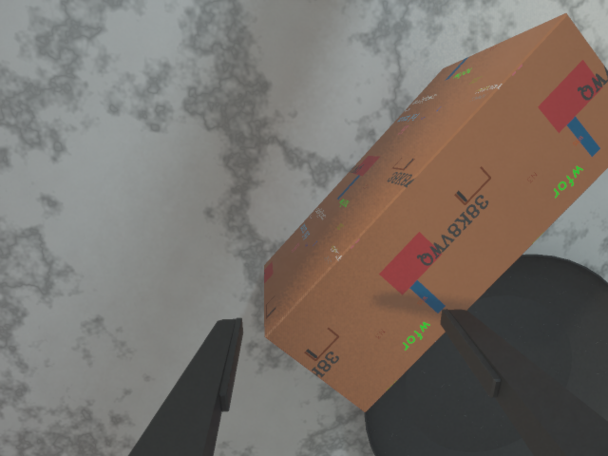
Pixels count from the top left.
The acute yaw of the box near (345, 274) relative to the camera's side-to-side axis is 48°.
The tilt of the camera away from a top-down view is 14°.
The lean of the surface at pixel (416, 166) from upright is 1°.
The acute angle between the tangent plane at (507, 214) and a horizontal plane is 0°.
